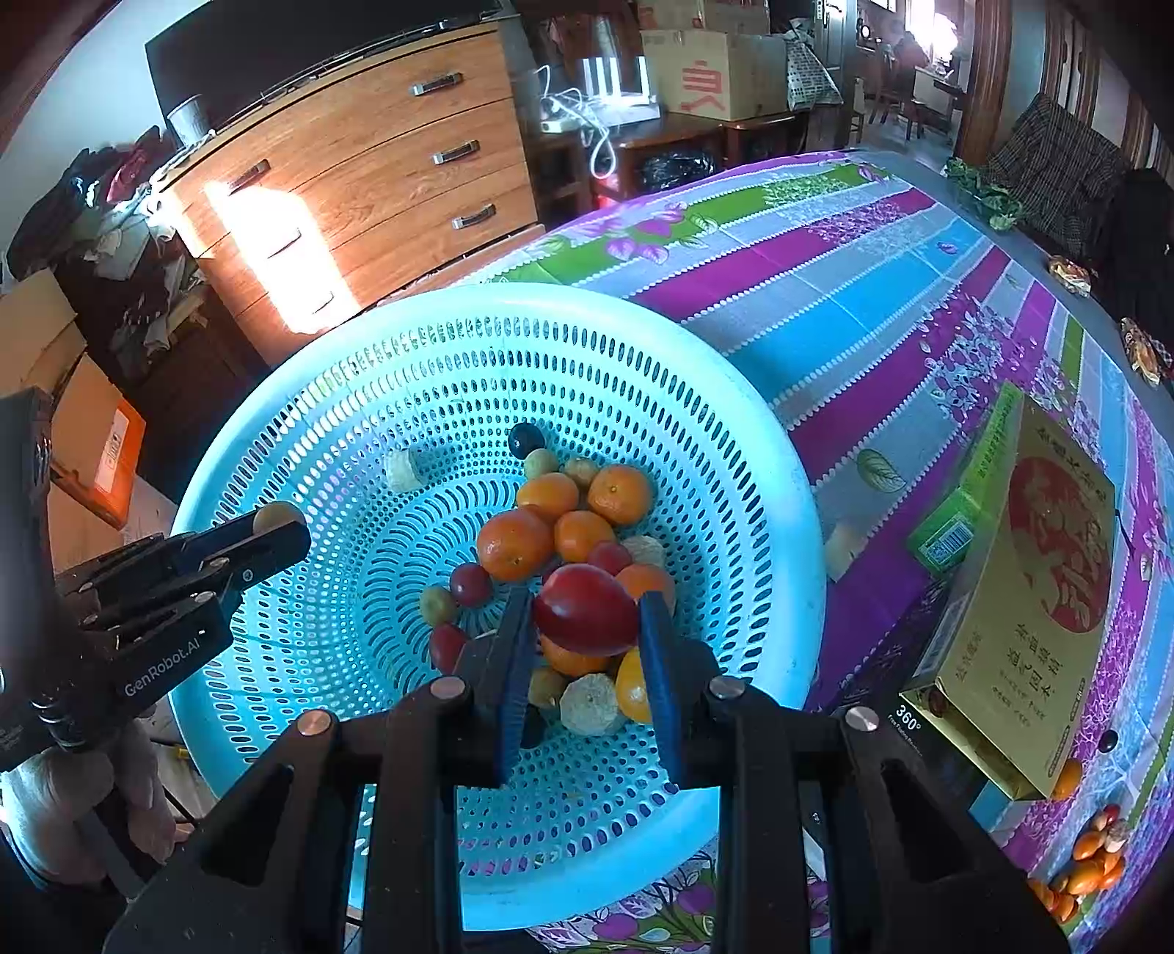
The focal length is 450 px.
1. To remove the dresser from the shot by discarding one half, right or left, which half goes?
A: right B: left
B
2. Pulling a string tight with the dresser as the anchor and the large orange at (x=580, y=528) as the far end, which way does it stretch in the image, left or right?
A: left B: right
B
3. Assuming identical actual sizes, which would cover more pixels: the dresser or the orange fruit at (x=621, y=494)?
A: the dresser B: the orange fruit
B
